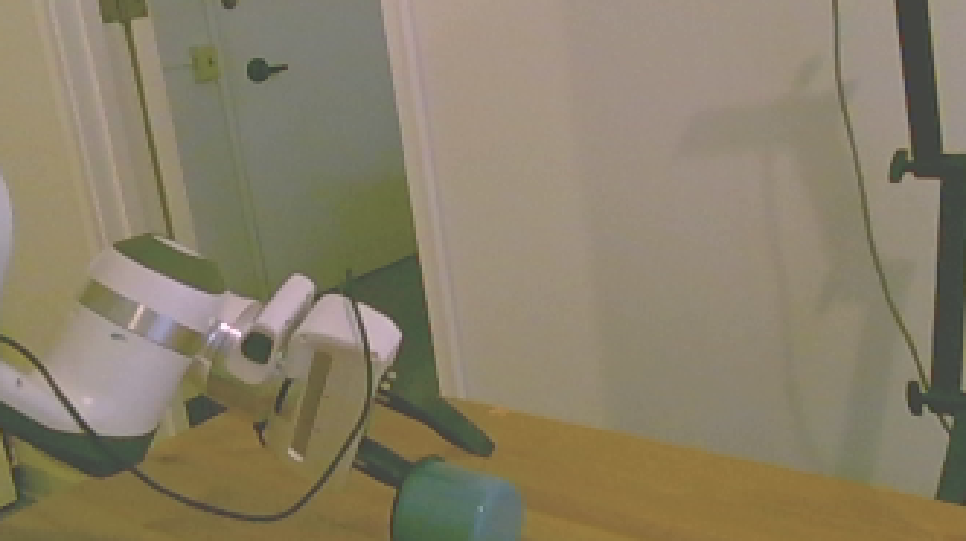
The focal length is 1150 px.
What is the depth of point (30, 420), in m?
0.76
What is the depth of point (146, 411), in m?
0.82
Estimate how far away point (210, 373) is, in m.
0.91
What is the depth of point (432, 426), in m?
0.89
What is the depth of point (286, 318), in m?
0.86
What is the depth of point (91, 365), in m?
0.80
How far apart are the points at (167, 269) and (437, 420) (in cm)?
23.4
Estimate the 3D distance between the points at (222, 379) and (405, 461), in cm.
16.6
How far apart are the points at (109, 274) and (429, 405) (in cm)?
25.8
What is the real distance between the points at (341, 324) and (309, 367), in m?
0.06
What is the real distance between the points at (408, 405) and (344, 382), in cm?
5.3
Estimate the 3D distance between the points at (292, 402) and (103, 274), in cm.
18.9
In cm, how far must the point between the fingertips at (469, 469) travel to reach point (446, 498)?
3.6
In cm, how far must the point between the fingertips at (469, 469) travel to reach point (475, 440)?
4.2
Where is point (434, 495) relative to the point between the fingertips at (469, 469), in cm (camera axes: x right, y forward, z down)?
-2.9, 1.8, 2.5
